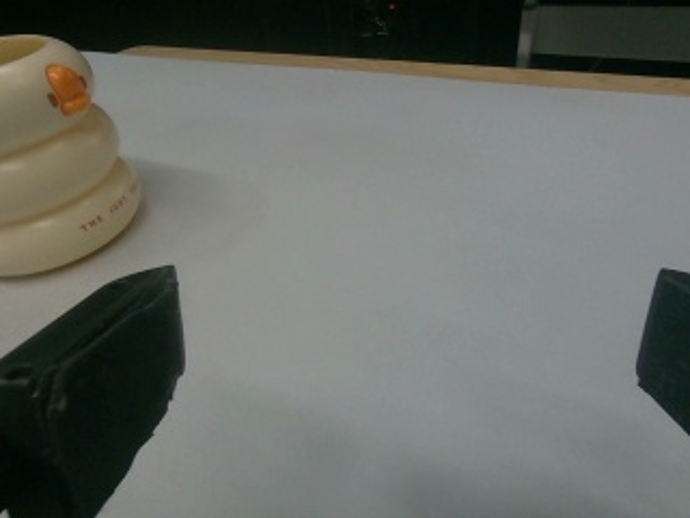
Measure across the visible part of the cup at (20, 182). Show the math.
Real size ≈ 12.9 cm
Endpoints: (0, 36), (33, 272)
Apparent size = √((33 − 0)² + (272 − 36)²) = 238 px
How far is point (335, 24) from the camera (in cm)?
159.8
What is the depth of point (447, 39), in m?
1.76
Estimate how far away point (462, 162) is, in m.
0.30
